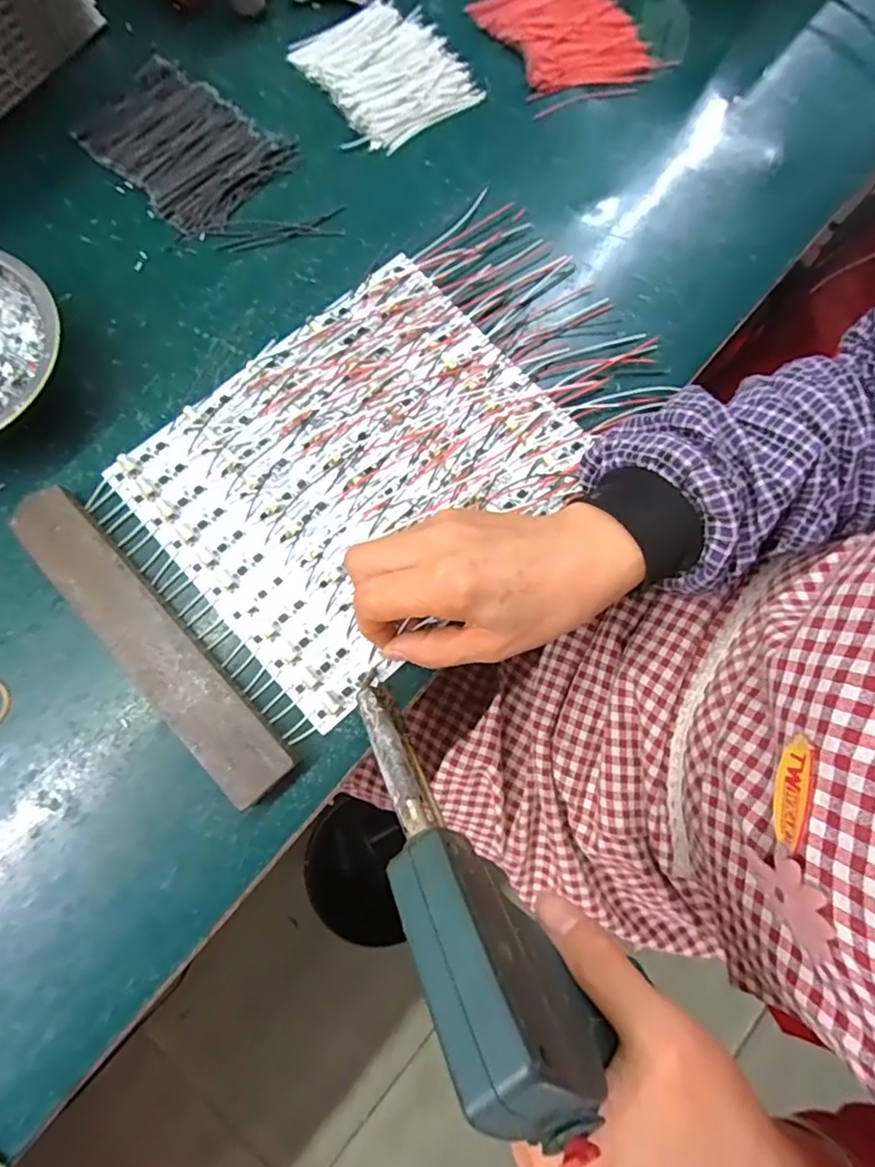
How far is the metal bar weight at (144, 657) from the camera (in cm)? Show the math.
Opposite edges: (27, 496), (271, 789)
Real size ≈ 19.9 cm
Size in the image = √((271 − 27)² + (789 − 496)²) = 381 px
Focal length ≈ 560 px
Depth = focal length × real size ÷ size in the image = 560 × 19.9 ÷ 381 = 29.2 cm
